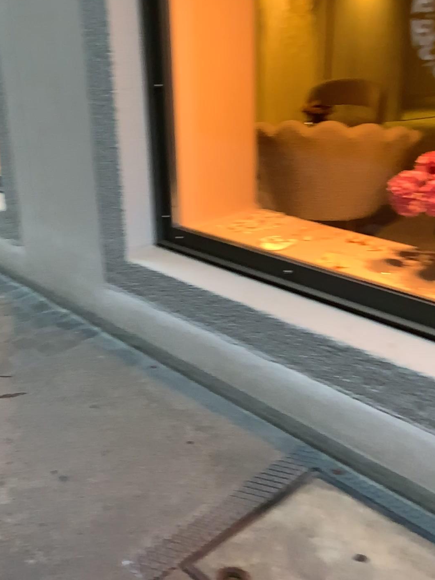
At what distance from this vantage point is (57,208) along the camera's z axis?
2692 mm

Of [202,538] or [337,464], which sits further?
[337,464]

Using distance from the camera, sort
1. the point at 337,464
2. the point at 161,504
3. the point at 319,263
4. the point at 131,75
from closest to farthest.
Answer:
1. the point at 161,504
2. the point at 337,464
3. the point at 319,263
4. the point at 131,75

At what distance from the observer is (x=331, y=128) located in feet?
10.4

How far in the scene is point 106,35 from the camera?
7.13 ft

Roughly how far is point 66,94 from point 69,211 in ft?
1.54

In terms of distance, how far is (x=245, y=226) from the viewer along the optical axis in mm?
2475

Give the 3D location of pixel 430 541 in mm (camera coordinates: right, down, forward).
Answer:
(500, 589, 1606)

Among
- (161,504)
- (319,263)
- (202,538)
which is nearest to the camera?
(202,538)

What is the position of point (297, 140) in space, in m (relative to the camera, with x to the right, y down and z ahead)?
(0.40, -0.74, 3.22)

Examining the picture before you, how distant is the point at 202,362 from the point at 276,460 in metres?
0.46

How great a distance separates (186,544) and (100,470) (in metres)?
0.38

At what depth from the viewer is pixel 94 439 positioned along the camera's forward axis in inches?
79.3

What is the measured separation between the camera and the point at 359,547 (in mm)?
1592

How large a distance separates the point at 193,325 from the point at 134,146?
67 centimetres

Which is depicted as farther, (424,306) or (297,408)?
(297,408)

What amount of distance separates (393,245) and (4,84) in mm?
1728

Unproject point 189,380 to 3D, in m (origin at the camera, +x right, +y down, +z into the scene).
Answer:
(-0.10, 0.31, 2.29)

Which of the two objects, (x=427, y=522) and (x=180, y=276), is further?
(x=180, y=276)

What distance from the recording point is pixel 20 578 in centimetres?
154

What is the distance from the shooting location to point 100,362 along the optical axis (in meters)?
2.48

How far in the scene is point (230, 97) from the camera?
2496 mm

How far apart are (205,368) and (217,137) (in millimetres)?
901
